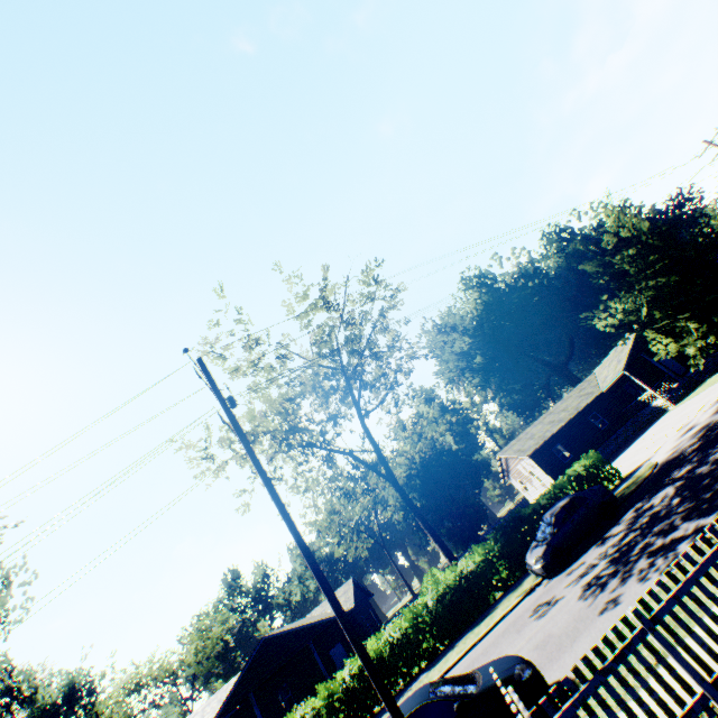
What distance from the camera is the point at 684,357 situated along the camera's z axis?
3612 centimetres

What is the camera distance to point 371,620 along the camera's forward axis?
34219mm

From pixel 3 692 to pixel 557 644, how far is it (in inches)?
3601

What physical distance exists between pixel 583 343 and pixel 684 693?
68.2 m

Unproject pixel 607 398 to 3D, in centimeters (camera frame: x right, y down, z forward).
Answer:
(2451, 393, 3541)

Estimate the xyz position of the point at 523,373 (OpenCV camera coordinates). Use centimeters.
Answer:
(2914, 249, 6366)

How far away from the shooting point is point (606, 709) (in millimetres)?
4633

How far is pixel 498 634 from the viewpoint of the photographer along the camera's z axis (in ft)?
44.8

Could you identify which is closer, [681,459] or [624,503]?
[681,459]

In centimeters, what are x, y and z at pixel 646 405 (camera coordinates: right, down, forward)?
(2544, 412, 3173)

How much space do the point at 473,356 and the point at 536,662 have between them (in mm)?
54009

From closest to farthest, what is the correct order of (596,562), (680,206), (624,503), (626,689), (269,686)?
(626,689), (596,562), (624,503), (269,686), (680,206)

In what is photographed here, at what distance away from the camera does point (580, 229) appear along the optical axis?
258 ft

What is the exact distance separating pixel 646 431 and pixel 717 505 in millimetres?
24530

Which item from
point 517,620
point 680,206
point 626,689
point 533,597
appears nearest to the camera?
point 626,689

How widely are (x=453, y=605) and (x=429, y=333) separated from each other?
2002 inches

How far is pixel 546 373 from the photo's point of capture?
70188 mm

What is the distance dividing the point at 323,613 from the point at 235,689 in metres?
8.72

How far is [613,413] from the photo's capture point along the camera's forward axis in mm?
34656

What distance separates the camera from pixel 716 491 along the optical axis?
1000 centimetres

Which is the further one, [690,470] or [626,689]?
[690,470]

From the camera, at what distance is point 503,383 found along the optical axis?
7162cm

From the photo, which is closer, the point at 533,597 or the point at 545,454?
the point at 533,597
